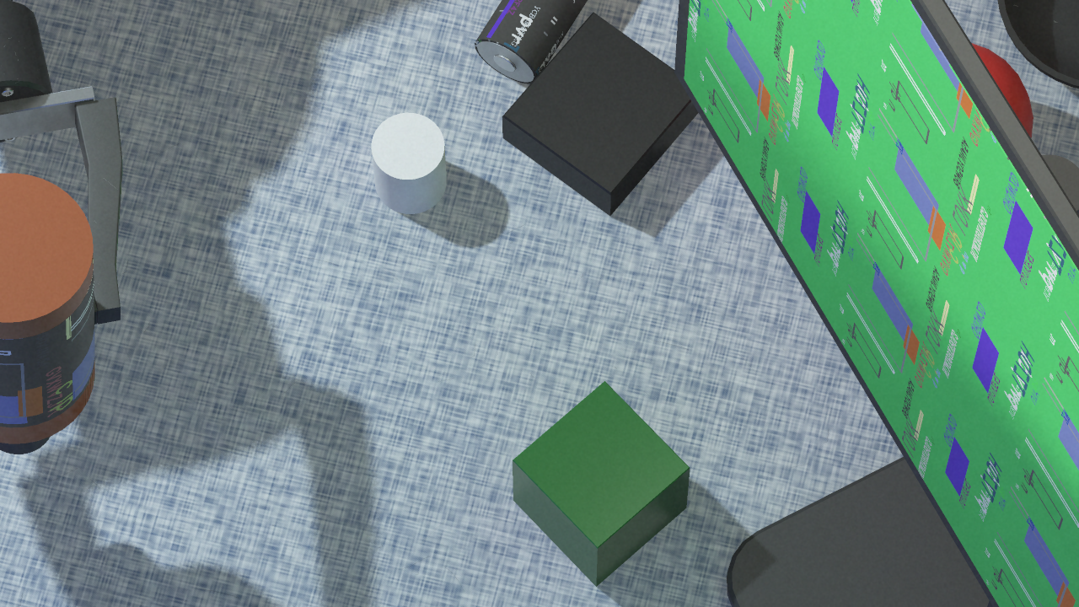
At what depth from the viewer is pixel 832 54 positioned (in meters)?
1.601

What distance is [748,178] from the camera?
1815 mm

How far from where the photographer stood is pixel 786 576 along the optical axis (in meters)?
1.844

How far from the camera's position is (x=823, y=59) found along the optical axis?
5.304 ft

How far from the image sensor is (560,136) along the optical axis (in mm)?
1903

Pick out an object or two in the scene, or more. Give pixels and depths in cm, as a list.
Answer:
- cylinder [409, 163]: 188.4 cm
- block [600, 483]: 181.3 cm

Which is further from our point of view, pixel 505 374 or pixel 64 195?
pixel 505 374

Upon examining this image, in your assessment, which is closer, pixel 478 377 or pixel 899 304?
pixel 899 304

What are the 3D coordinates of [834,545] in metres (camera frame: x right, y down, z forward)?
(0.128, 0.105, 1.849)

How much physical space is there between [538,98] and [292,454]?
19.5 centimetres

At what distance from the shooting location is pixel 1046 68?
191.3 centimetres

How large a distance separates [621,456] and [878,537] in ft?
0.401

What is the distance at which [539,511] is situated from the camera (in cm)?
184.0

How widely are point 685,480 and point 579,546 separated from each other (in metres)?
0.054

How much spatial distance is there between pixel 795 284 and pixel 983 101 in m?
0.455

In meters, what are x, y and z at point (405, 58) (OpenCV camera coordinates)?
(-0.061, -0.112, 1.946)

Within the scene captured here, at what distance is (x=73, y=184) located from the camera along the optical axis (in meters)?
1.923
